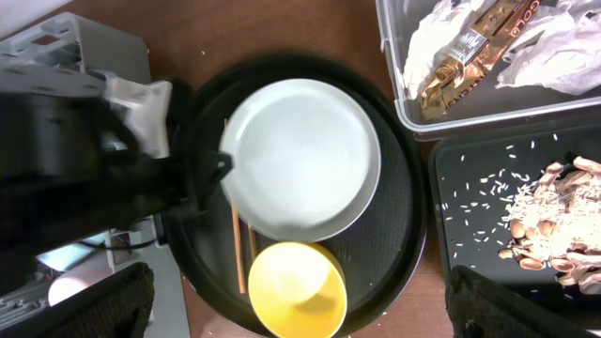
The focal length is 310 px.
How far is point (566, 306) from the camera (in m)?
0.30
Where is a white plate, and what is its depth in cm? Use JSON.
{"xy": [299, 141], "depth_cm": 38.4}
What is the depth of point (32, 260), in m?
0.18
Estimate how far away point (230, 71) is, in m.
0.40
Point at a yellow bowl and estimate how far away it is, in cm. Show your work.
Location: (297, 291)
Endpoints: (249, 290), (345, 290)
Apparent span = 345 - 249 = 96 px
Actual span ≈ 11.4 cm
Depth = focal length · actual span / apparent span = 310 · 11.4 / 96 = 36.8 cm
